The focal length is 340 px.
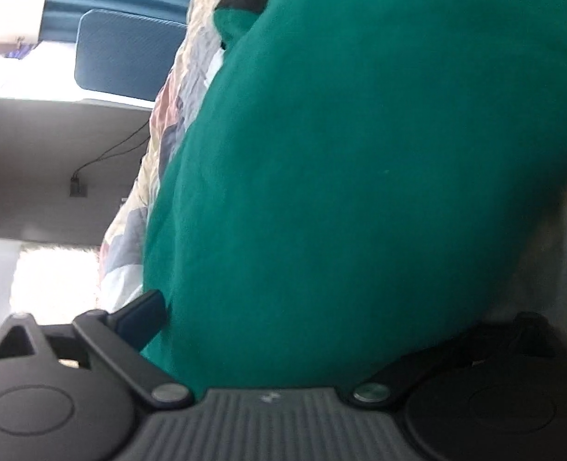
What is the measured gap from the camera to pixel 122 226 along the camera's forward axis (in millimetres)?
883

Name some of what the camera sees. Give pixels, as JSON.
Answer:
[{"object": "green garment", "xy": [360, 157]}]

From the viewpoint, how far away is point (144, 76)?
1.297m

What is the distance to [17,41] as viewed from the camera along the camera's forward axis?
1458 millimetres

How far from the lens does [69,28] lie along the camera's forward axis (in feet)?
5.341

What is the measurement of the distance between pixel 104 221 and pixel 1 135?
698 millimetres

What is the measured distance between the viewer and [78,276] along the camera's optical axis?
117.8 cm

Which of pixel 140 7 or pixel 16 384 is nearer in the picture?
pixel 16 384

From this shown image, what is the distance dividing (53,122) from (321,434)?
171.2 centimetres

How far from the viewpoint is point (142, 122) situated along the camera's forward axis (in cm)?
146.3

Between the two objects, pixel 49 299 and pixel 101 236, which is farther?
pixel 101 236

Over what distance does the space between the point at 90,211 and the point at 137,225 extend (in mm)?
855

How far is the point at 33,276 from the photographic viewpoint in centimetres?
108.6

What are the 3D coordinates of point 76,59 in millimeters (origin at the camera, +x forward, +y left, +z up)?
(1143, 894, 731)

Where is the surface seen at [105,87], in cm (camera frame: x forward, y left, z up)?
(128.7, 79.7, 63.4)

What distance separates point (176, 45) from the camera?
4.035 ft

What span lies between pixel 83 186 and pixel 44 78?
2.052 ft

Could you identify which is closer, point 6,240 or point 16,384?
point 16,384
